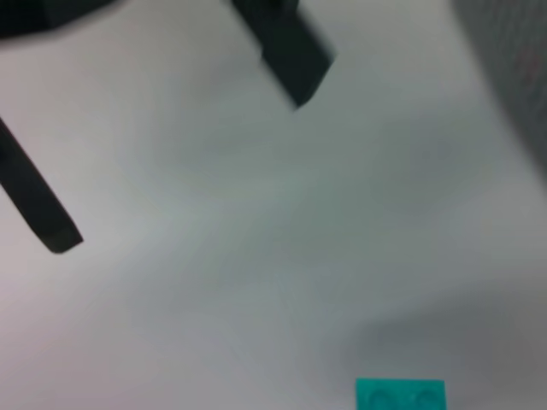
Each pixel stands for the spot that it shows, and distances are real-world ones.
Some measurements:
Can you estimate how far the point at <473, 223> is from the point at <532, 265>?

About 3.3 cm.

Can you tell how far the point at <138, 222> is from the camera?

About 29.4 cm.

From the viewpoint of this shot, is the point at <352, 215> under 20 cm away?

No.

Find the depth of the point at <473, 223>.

About 26.4 cm.

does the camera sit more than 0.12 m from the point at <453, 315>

Yes.

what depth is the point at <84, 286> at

About 28.0 cm.

